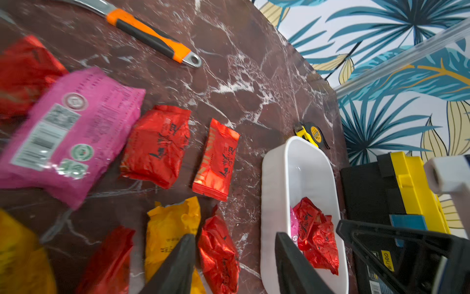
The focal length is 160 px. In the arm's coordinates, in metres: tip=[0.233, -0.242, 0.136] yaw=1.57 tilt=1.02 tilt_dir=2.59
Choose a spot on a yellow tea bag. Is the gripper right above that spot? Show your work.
Yellow tea bag: at (175, 221)
Spot straight below the gripper: (175, 227)
Error right in the image ≈ 0.000 m
Error up in the image ≈ 0.005 m
Image right, in the arm's axes = (cos(yaw), sin(yaw)) = (cos(1.57), sin(1.57)) = (0.001, 1.000)
Image up, in the arm's axes = (-sin(yaw), cos(yaw)) = (-1.000, 0.001)
Move = error right × image right + error up × image up = 0.000 × (0.001, 1.000) + 0.005 × (-1.000, 0.001) = (-0.005, 0.000) m
New position = tip + move = (0.233, -0.242) + (-0.005, 0.000) = (0.228, -0.242) m
Length of the move = √((-0.005)² + 0.000²) = 0.005 m
Lined up (within 0.02 m)? 0.005 < 0.02, so yes
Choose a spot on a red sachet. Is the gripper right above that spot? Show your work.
Red sachet: at (154, 153)
Spot straight below the gripper: (175, 227)
Error right in the image ≈ -0.028 m
Error up in the image ≈ 0.064 m
Image right, in the arm's axes = (cos(yaw), sin(yaw)) = (cos(1.57), sin(1.57)) = (0.001, 1.000)
Image up, in the arm's axes = (-sin(yaw), cos(yaw)) = (-1.000, 0.001)
Move = error right × image right + error up × image up = -0.028 × (0.001, 1.000) + 0.064 × (-1.000, 0.001) = (-0.064, -0.028) m
New position = tip + move = (0.233, -0.242) + (-0.064, -0.028) = (0.169, -0.270) m
Length of the move = √((-0.064)² + (-0.028)²) = 0.070 m
Lined up (within 0.02 m)? 0.070 ≥ 0.02, so no
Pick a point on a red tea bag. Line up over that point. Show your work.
Red tea bag: at (217, 250)
Spot straight below the gripper: (175, 227)
Error right in the image ≈ 0.045 m
Error up in the image ≈ -0.023 m
Image right, in the arm's axes = (cos(yaw), sin(yaw)) = (cos(1.57), sin(1.57)) = (0.001, 1.000)
Image up, in the arm's axes = (-sin(yaw), cos(yaw)) = (-1.000, 0.001)
Move = error right × image right + error up × image up = 0.045 × (0.001, 1.000) + (-0.023) × (-1.000, 0.001) = (0.023, 0.045) m
New position = tip + move = (0.233, -0.242) + (0.023, 0.045) = (0.256, -0.197) m
Length of the move = √(0.023² + 0.045²) = 0.051 m
Lined up before the move (within 0.02 m)? 0.051 ≥ 0.02, so no
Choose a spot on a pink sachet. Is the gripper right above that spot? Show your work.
Pink sachet: at (62, 148)
Spot straight below the gripper: (175, 227)
Error right in the image ≈ -0.093 m
Error up in the image ≈ 0.058 m
Image right, in the arm's axes = (cos(yaw), sin(yaw)) = (cos(1.57), sin(1.57)) = (0.001, 1.000)
Image up, in the arm's axes = (-sin(yaw), cos(yaw)) = (-1.000, 0.001)
Move = error right × image right + error up × image up = -0.093 × (0.001, 1.000) + 0.058 × (-1.000, 0.001) = (-0.058, -0.093) m
New position = tip + move = (0.233, -0.242) + (-0.058, -0.093) = (0.175, -0.335) m
Length of the move = √((-0.058)² + (-0.093)²) = 0.110 m
Lined up (within 0.02 m)? 0.110 ≥ 0.02, so no
